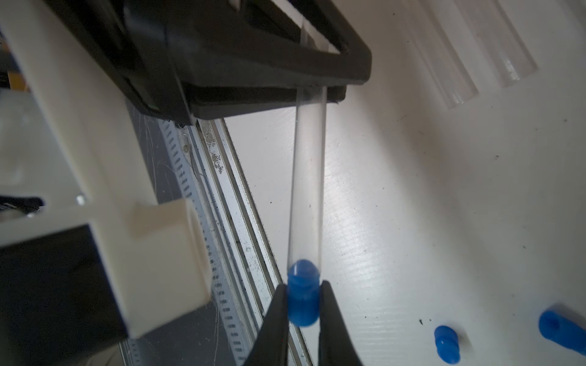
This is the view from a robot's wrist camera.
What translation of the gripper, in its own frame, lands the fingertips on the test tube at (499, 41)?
Shift 13.0 cm to the right, 10.3 cm up and 9.5 cm forward.

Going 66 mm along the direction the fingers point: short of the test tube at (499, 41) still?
yes

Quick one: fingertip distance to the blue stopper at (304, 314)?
The blue stopper at (304, 314) is 1.2 cm away.

